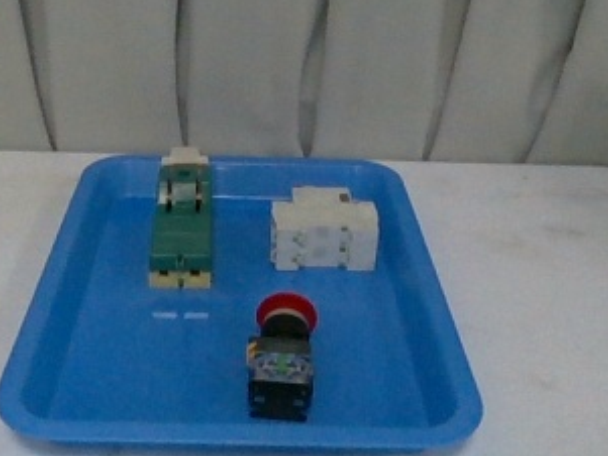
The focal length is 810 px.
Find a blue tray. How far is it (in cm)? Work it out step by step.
Location: (118, 364)
Edges: (33, 298), (447, 307)
Size in the image = √((447 - 33)² + (307 - 298)²) = 414 px
Physical size ≈ 26.0 cm
Distance = focal length × physical size / size in the image = 810 × 26.0 / 414 = 50.9 cm
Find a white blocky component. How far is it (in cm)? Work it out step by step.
Location: (324, 229)
Edges: (271, 229), (378, 229)
Size in the image = 378 - 271 = 107 px
Physical size ≈ 7.6 cm
Distance = focal length × physical size / size in the image = 810 × 7.6 / 107 = 57.5 cm
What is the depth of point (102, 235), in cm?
62.7
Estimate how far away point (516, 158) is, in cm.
75.7
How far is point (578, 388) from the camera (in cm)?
49.4
